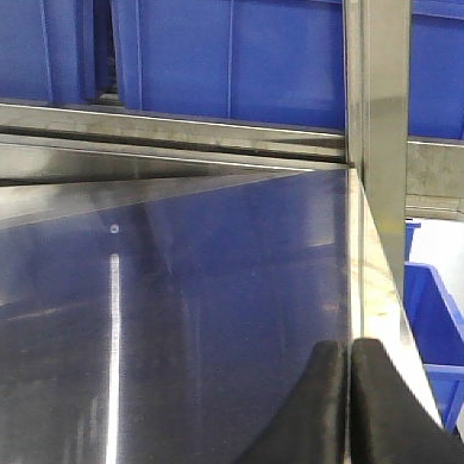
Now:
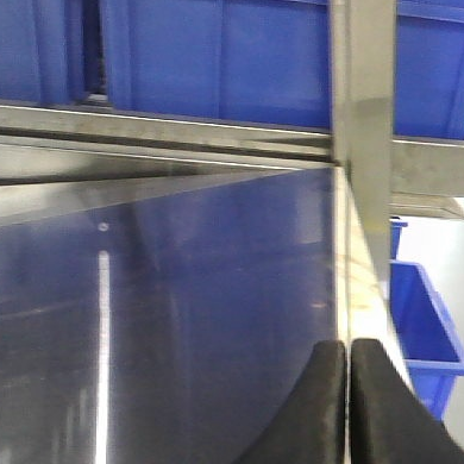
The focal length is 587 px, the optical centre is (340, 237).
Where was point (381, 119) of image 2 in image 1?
[396, 120]
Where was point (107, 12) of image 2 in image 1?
[119, 11]
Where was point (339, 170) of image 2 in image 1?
[353, 172]
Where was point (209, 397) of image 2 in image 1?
[223, 406]
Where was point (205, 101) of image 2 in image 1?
[217, 101]
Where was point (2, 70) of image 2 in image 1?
[14, 70]
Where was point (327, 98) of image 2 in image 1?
[341, 98]
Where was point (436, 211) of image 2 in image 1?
[450, 213]
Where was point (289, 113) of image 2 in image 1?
[302, 113]
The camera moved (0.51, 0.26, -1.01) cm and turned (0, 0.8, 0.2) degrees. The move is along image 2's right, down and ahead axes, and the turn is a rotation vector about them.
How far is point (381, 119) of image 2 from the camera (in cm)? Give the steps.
Same point in image 1: (396, 120)
Lens distortion: small
With the camera's turn undone = (396, 120) rotated by (0, -0.8, -0.2) degrees = (387, 120)
Shift in x = 387 - 381 = 6 px, too small to triangulate
Depth ≈ 62.4 cm
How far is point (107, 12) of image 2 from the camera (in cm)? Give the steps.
Same point in image 1: (119, 11)
Lens distortion: small
With the camera's turn undone = (119, 11) rotated by (0, -0.8, -0.2) degrees = (109, 11)
Shift in x = 109 - 107 = 2 px, too small to triangulate
Depth ≈ 64.7 cm
